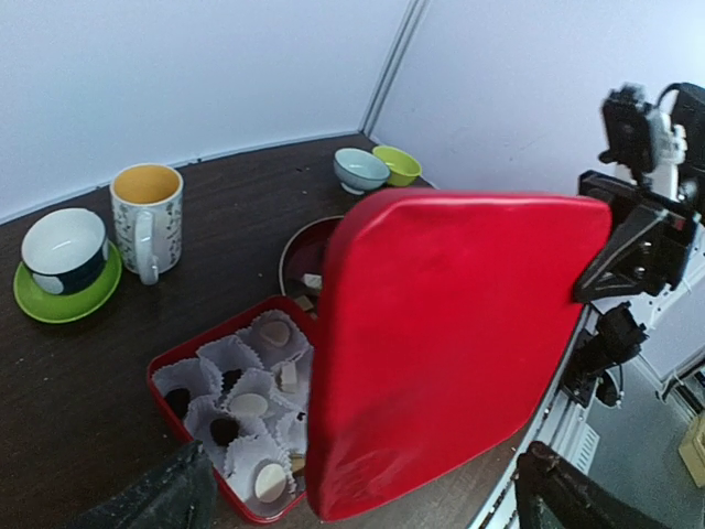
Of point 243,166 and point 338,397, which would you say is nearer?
point 338,397

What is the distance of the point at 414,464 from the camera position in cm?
18.5

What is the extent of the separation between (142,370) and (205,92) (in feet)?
1.576

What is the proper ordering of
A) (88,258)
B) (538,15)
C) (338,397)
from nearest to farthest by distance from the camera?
1. (338,397)
2. (88,258)
3. (538,15)

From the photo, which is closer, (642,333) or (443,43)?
(642,333)

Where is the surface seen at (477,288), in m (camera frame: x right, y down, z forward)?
(0.046, 0.005, 0.143)

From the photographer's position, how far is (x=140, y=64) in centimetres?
43.5

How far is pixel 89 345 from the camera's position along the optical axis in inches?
13.25

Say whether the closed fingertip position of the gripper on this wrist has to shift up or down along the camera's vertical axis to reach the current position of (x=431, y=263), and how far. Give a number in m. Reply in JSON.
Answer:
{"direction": "up", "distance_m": 0.057}

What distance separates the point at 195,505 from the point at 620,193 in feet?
0.935

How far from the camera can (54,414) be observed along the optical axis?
0.270 metres

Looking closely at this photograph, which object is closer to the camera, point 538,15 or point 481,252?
point 481,252

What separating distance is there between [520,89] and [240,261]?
0.665 metres

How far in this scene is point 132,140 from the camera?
0.517 metres

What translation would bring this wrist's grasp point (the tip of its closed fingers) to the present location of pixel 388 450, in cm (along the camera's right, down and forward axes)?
(1.2, 3.1, 7.2)

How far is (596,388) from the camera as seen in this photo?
1.844 feet

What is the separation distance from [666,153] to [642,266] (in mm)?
78

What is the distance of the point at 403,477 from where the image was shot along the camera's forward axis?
187 mm

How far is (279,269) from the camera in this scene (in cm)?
51.6

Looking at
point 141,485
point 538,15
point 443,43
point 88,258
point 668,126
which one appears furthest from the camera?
point 443,43

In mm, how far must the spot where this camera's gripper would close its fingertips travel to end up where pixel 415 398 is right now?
67

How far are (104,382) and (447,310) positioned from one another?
369 millimetres

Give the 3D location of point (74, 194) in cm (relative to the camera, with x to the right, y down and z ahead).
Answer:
(-46.9, -13.3, 47.1)

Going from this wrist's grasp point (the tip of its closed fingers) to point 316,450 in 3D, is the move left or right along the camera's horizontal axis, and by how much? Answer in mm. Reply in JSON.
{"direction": "left", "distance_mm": 20}

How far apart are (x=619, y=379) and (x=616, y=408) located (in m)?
0.077

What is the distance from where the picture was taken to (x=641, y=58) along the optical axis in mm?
485

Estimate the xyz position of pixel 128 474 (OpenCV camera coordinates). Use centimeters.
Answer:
(-22.1, 18.8, 26.9)
